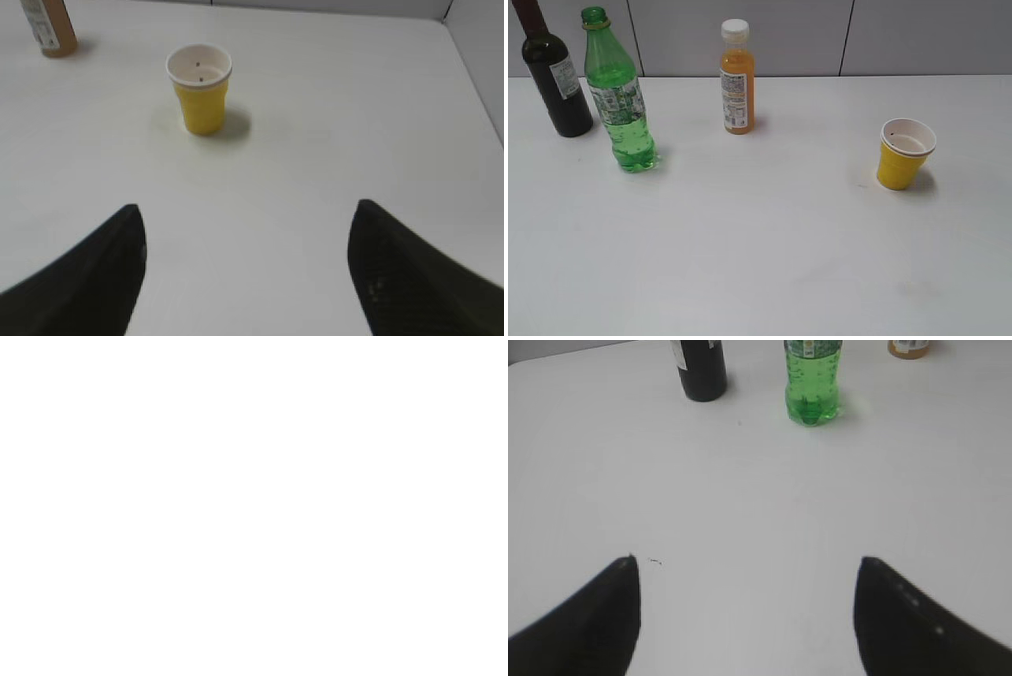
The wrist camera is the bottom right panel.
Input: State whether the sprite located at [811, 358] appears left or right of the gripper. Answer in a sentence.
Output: The side of the gripper that the sprite located at [811, 358] is on is the right.
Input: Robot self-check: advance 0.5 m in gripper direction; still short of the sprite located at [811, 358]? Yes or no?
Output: no
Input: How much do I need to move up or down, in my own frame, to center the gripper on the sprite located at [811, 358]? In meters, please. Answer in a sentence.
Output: The gripper-frame vertical offset from the gripper line to the sprite located at [811, 358] comes out to 0.03 m up.
